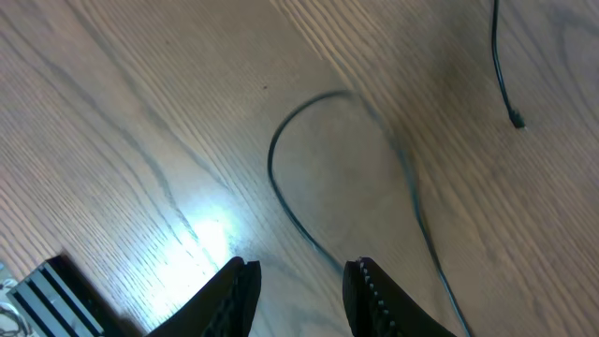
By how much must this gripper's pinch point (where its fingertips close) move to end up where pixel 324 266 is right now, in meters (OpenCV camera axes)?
(0.028, 0.081, 0.263)

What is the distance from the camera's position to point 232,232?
35.9 cm

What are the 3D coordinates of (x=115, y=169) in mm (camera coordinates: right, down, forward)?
(-222, 1, 360)

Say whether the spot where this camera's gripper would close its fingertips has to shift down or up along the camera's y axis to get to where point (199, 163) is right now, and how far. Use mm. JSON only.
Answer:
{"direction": "up", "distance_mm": 40}

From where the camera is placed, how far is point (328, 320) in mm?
357

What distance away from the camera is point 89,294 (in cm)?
35.5

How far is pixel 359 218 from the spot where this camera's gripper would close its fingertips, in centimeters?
27.4

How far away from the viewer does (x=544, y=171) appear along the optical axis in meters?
0.36

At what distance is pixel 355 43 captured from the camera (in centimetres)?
36.2

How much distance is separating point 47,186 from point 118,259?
12.3cm

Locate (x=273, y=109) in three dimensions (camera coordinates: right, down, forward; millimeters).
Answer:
(-33, -70, 361)

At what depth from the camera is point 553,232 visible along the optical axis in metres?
0.36

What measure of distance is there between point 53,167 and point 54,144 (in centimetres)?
2.7

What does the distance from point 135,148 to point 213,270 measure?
172 millimetres

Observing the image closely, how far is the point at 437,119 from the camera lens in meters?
0.36

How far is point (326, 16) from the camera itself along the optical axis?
1.189ft

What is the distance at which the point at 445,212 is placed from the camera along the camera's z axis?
1.176 ft

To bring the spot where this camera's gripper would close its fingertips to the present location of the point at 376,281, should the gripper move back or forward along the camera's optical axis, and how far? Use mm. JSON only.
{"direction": "back", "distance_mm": 17}

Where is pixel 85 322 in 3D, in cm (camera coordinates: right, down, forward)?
(-24.3, 17.3, 33.8)

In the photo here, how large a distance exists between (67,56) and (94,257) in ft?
0.80

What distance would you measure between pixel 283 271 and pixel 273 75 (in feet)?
0.76

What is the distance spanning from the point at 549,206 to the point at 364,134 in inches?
9.35
